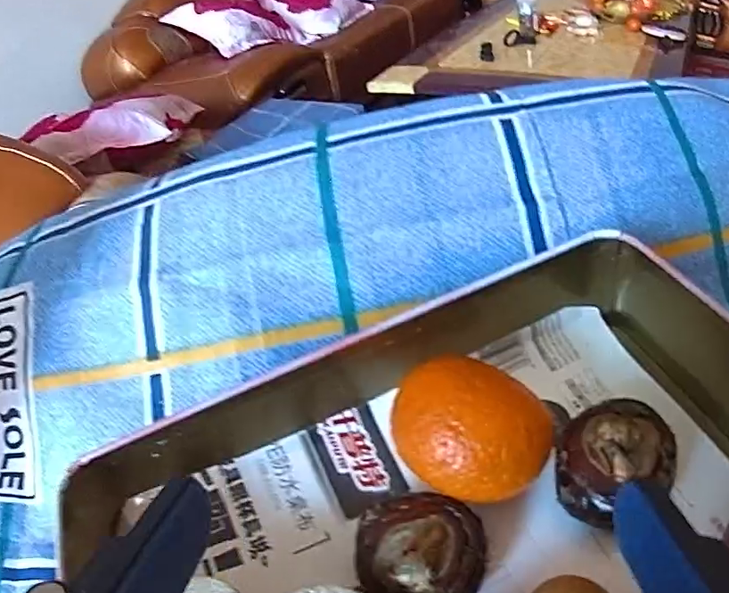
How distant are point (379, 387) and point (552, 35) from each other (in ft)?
5.216

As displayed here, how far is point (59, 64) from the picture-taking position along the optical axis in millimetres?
1869

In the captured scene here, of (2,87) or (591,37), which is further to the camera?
(2,87)

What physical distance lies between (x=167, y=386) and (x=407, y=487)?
0.098m

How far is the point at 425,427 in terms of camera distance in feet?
0.459

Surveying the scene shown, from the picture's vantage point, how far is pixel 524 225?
0.672ft

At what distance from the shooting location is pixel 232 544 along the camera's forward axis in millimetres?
157

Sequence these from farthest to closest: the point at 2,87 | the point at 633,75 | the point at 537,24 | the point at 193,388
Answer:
the point at 2,87, the point at 537,24, the point at 633,75, the point at 193,388

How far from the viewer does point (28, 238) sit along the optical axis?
0.785 ft

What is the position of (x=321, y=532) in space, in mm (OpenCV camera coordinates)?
(-14, 72, 157)

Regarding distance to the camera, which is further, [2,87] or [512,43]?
[2,87]

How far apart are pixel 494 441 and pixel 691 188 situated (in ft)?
0.478

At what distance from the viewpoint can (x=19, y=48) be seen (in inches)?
66.59

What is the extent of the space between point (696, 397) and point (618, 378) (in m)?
0.029

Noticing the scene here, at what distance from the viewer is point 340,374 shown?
165mm

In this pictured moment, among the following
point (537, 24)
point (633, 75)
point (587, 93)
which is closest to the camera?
point (587, 93)

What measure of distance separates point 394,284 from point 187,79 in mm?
1774

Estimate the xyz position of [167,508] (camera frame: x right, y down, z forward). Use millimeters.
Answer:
(-37, 39, 91)

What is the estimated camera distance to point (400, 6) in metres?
2.304

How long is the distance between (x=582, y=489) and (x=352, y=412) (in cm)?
7.8

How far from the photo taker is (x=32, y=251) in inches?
8.92

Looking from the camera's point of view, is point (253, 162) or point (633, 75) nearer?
point (253, 162)

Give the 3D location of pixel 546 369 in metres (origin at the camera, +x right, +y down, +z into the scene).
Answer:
(0.063, 0.025, 0.182)
